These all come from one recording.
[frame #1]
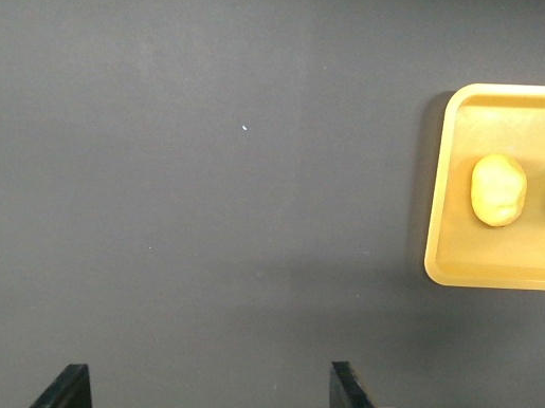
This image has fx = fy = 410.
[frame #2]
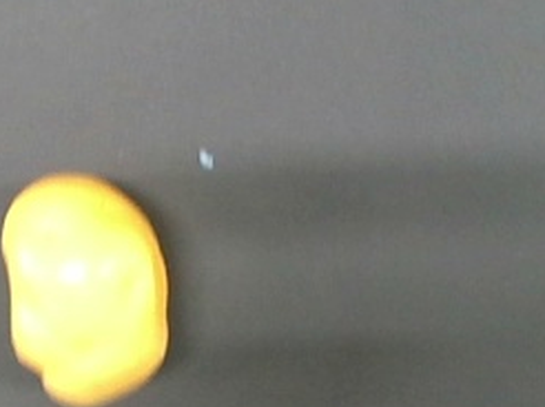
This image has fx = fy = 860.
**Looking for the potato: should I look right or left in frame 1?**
Right

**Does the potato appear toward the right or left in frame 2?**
Left

